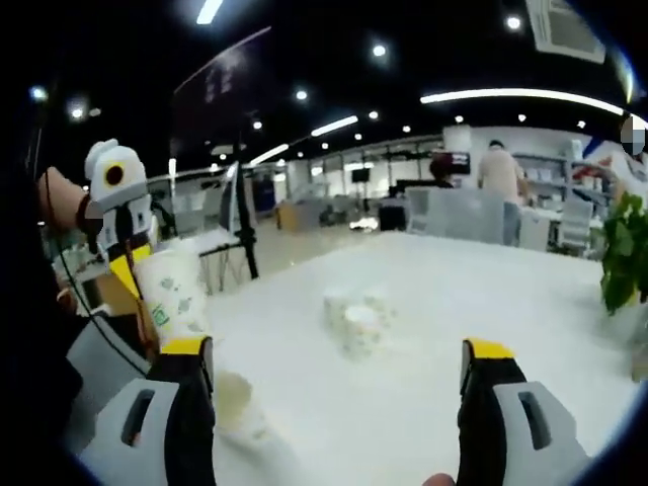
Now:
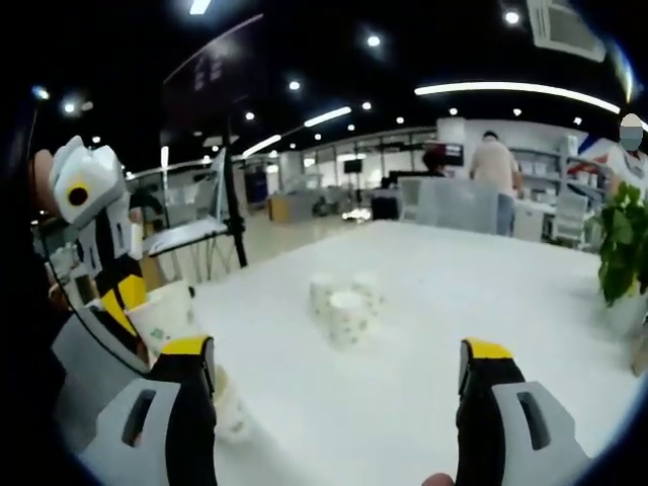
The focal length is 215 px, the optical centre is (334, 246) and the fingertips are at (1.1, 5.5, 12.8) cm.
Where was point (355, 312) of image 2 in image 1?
[369, 325]
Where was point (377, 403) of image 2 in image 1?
[389, 411]
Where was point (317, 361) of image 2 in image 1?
[332, 373]
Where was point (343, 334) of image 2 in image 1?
[357, 347]
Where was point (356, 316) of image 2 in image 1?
[370, 329]
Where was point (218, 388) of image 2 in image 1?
[232, 394]
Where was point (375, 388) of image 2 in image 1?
[387, 397]
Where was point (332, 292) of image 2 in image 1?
[346, 306]
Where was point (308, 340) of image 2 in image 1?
[322, 352]
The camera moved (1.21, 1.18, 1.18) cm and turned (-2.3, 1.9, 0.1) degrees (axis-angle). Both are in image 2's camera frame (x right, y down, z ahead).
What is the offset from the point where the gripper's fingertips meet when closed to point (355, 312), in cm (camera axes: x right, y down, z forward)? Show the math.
Match in image 1: (369, 325)
Lens distortion: small
Without the rotation = (369, 325) rotated by (2.3, -1.9, -0.1) degrees = (361, 315)
Parallax in x = 361 - 355 = 6 px, too small to triangulate
Estimated depth ~ 29.0 cm
Right of the camera ~ 3.0 cm
Down from the camera ~ 9.3 cm
From the fingertips = (right, down, depth) - fingertips = (3.0, 9.3, 29.0) - (1.1, 5.5, 12.8) = (1.9, 3.8, 16.2) cm
If I closed now, would that point be between the fingertips? no
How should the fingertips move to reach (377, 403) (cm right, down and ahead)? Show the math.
Match in image 1: (389, 411)
Lens distortion: too large to triangulate
Estimated depth ~ 20.7 cm
Right of the camera ~ 5.2 cm
Down from the camera ~ 19.2 cm
From the fingertips = (right, down, depth) - fingertips = (5.2, 19.2, 20.7) - (1.1, 5.5, 12.8) = (4.1, 13.7, 7.9) cm
If I closed now, would that point be between the fingertips? no
